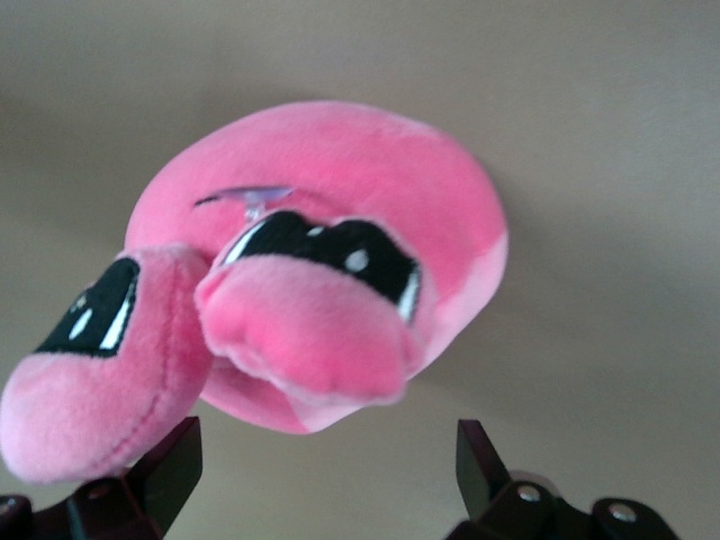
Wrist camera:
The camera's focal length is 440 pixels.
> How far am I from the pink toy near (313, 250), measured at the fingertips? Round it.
About 3 in.
